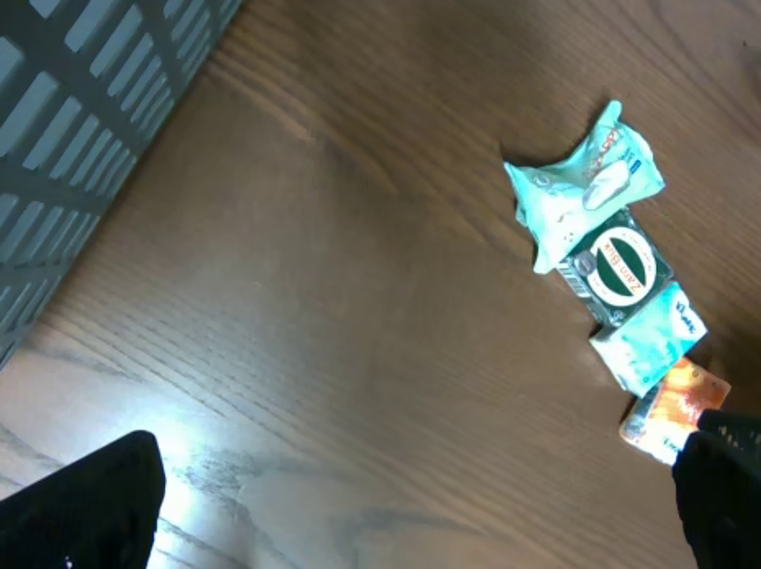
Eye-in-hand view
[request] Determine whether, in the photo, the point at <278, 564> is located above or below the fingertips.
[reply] Below.
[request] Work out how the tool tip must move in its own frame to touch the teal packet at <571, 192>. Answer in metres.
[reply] 0.103 m to the right / 0.032 m down / 0.269 m forward.
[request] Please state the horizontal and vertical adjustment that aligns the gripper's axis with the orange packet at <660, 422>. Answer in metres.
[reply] 0.175 m to the right / 0.188 m down.
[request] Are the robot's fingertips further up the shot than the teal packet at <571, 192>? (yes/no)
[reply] No.
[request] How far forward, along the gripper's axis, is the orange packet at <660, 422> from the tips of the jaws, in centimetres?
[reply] About 22.3 cm.
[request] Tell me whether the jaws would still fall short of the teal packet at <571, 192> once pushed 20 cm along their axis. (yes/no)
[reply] Yes.
